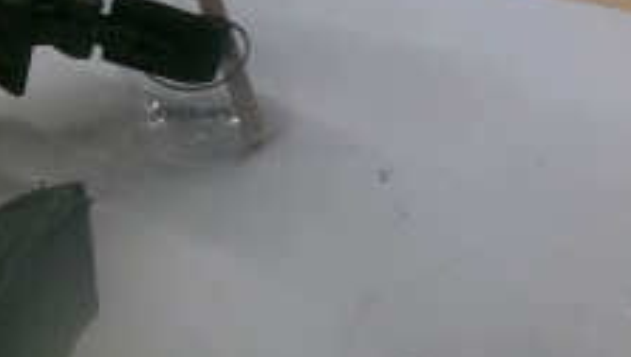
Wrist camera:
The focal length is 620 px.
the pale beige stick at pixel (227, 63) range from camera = 218 millimeters.
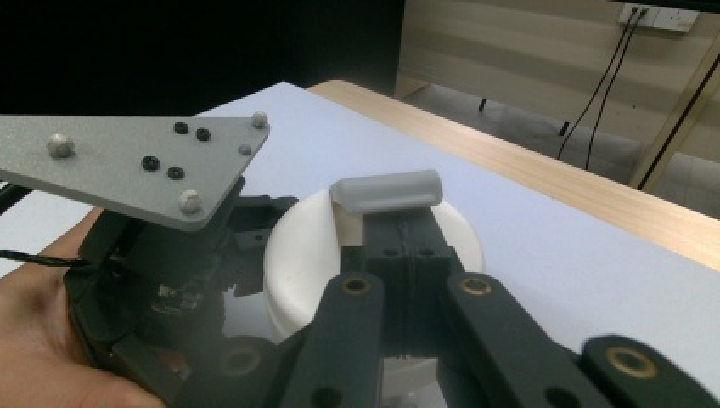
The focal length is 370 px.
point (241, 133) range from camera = 128 millimeters.
